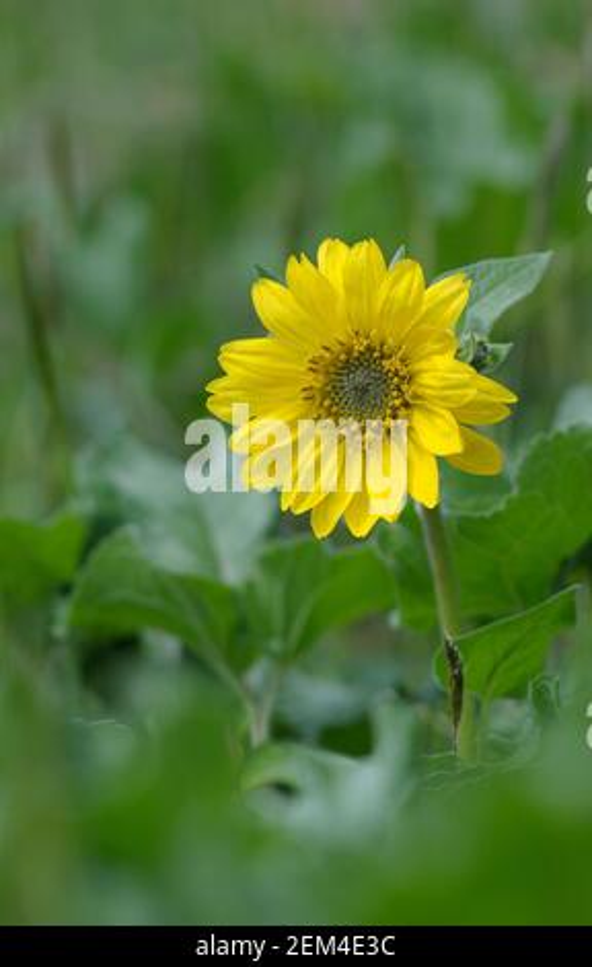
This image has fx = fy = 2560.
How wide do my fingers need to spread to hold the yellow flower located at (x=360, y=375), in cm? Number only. 8.0
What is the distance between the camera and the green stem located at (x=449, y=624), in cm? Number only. 67.8
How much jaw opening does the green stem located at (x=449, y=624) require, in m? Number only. 0.005
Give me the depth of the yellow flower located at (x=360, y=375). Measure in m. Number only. 0.681
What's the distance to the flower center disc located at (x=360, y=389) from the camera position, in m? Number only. 0.684
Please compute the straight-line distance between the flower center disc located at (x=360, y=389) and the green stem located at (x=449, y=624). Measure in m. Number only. 0.067
